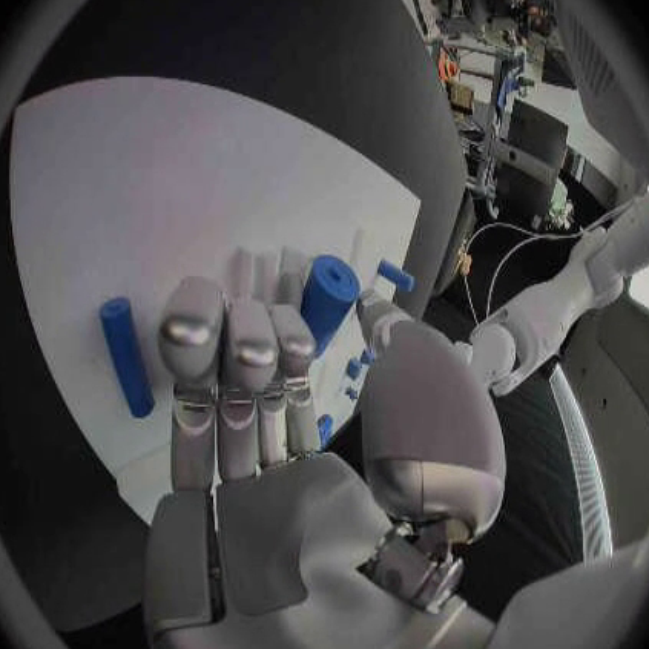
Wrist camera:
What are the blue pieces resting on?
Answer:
The blue pieces are resting on a white table-like surface.
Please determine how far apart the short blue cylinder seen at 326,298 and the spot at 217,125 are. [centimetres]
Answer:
The distance is about 9.5 centimeters.
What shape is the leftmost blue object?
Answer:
It is a long, thin cylinder.
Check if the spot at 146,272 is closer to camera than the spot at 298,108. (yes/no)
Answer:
yes
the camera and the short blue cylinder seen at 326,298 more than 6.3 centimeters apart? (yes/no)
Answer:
yes
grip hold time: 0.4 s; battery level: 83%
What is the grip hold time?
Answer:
0.4 s
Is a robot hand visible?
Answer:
Yes, a grey robot hand is in view.
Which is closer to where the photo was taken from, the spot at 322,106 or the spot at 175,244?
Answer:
The spot at 175,244 is closer.
